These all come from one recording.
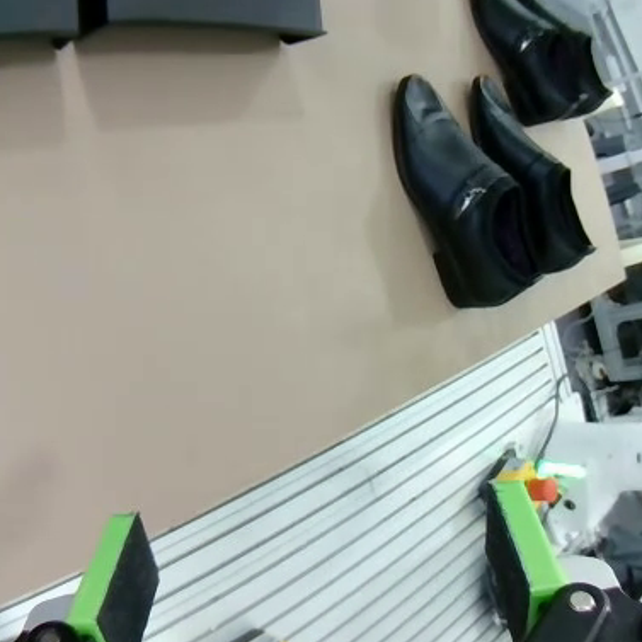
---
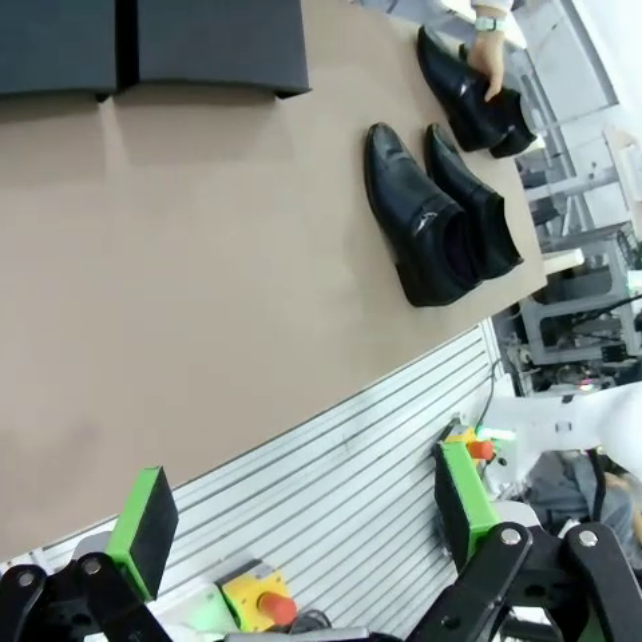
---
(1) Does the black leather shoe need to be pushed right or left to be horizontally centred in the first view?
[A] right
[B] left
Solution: [B] left
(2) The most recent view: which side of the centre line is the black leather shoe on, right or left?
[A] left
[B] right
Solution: [B] right
